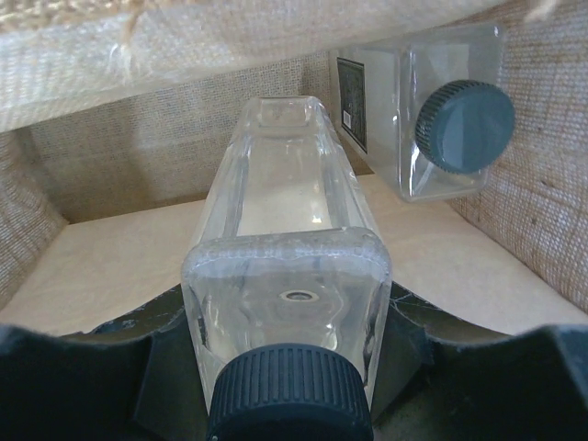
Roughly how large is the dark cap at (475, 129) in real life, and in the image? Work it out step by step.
Real size ~ 3.6 cm
Edge pixels: (418, 115), (510, 138)
Size in pixels = sqrt((510 - 418)**2 + (138 - 115)**2) = 95 px
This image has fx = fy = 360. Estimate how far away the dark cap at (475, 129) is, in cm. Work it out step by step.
Distance from the camera = focal length * real size / size in pixels = 360 * 3.6 / 95 = 13.6 cm
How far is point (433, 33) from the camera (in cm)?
13.8
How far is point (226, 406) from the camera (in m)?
0.071
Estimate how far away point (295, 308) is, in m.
0.083
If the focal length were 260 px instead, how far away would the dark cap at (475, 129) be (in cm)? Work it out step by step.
Distance from the camera = focal length * real size / size in pixels = 260 * 3.6 / 95 = 9.9 cm
